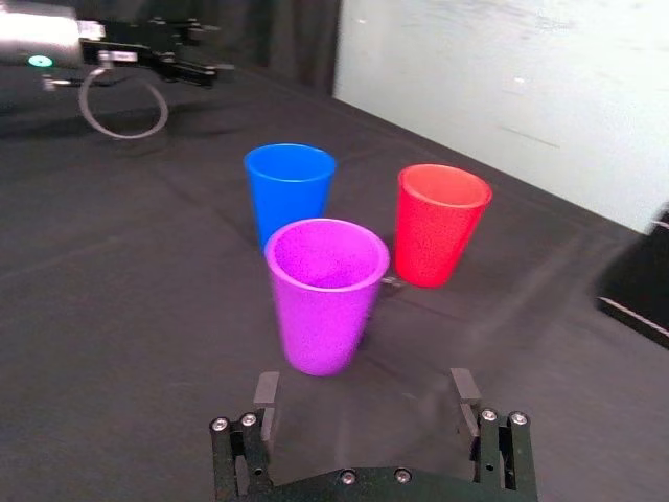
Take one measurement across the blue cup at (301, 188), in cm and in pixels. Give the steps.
Real size ≈ 5.9 cm
Endpoints: (251, 198), (331, 183)
Size in the image = √((331 − 251)² + (198 − 183)²) = 81 px
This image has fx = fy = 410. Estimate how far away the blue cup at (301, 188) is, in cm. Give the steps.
Depth = focal length × real size / size in the image = 410 × 5.9 / 81 = 29.9 cm
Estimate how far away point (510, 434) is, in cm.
14.5
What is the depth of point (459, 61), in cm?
81.1
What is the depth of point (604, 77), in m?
0.650
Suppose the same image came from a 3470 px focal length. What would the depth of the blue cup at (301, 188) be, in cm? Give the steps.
Depth = focal length × real size / size in the image = 3470 × 5.9 / 81 = 252.8 cm
